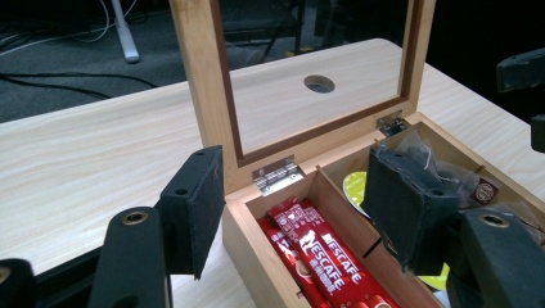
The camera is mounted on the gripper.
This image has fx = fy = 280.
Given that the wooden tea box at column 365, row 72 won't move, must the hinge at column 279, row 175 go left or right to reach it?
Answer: right
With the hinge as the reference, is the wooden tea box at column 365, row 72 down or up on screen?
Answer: up
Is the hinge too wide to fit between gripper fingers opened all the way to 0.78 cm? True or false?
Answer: true
